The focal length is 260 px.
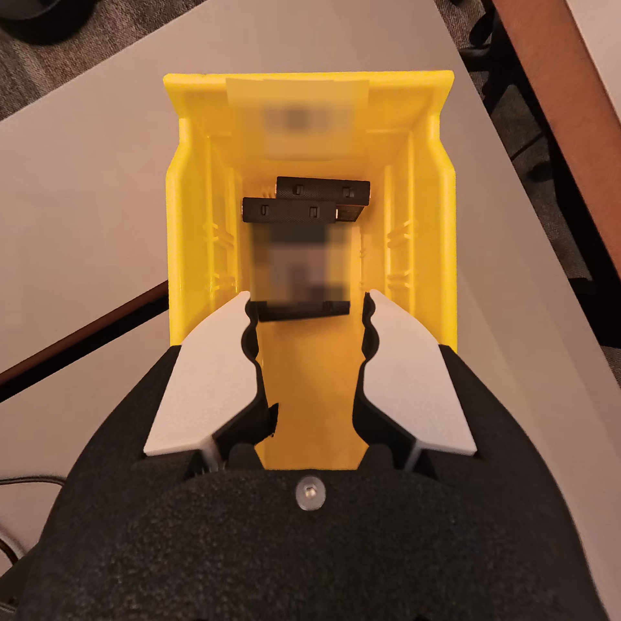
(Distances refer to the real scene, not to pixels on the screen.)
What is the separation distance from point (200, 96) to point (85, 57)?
1.257m

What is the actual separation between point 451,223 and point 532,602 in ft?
0.328

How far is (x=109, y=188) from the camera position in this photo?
7.72 inches

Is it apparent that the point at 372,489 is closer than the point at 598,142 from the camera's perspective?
Yes

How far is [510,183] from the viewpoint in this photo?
0.648 feet

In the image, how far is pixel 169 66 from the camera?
0.626 feet

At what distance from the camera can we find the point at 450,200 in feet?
0.326

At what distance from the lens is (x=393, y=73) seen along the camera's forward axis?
0.096 m

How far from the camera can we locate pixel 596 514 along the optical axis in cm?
21.3

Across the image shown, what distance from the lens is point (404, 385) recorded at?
0.250 feet

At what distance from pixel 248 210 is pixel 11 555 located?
0.333 meters

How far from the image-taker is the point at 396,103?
0.105 metres

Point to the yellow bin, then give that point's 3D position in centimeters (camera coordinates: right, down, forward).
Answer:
(195,201), at (-4.8, -4.5, 10.8)

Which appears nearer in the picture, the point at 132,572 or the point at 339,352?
the point at 132,572

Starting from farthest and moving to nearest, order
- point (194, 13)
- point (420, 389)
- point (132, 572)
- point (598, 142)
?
point (194, 13), point (598, 142), point (420, 389), point (132, 572)

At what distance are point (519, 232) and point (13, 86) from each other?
4.801ft

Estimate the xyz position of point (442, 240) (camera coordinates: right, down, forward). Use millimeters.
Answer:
(51, -27, 101)

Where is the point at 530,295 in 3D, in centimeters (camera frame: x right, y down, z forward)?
(17.2, -1.1, 20.3)
